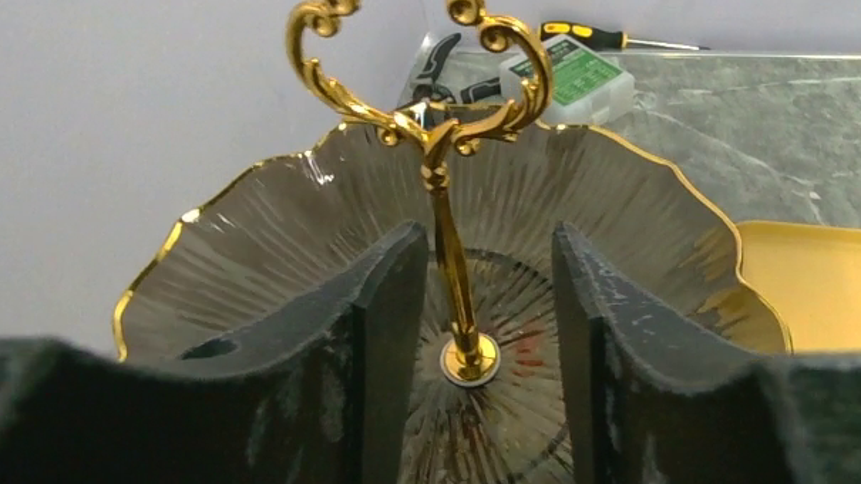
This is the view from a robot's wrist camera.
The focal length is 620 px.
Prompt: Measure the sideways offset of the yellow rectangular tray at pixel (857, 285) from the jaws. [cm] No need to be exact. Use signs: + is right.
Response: +25

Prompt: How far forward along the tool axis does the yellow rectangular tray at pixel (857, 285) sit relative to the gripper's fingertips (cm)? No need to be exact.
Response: 13

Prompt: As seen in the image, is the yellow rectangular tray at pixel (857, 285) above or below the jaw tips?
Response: below

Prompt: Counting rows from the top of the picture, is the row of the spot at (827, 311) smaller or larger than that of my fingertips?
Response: larger

